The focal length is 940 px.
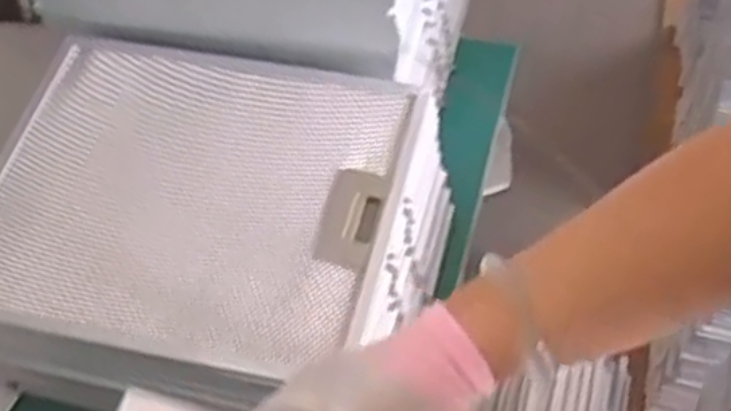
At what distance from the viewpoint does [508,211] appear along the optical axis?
73.06 inches

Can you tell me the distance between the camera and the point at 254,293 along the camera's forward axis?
27.55 inches

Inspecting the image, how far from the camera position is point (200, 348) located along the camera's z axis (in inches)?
26.35

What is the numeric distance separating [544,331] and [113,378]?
38.3 centimetres

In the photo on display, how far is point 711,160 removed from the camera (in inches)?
18.44

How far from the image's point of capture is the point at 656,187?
0.48m

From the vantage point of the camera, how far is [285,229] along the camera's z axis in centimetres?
73.1

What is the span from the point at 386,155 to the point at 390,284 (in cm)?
10.5

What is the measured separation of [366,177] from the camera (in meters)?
0.74

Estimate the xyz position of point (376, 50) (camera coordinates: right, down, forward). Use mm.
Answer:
(10, -133, 802)

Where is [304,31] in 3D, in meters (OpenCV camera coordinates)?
(-0.052, -0.148, 0.798)

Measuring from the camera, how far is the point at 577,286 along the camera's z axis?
1.589 ft

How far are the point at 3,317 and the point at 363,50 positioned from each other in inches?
14.14

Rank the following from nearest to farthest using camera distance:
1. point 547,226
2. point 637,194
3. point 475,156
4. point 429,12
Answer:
point 637,194, point 429,12, point 475,156, point 547,226

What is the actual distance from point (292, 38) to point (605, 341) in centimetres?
42.9

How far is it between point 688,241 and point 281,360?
0.979ft

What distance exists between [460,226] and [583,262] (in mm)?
533

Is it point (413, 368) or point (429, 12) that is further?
point (429, 12)

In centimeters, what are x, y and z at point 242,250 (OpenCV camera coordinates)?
(-9.5, 3.5, 72.7)

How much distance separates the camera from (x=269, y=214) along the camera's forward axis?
2.440ft

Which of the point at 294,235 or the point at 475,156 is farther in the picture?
the point at 475,156

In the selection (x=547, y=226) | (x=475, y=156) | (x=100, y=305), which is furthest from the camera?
(x=547, y=226)
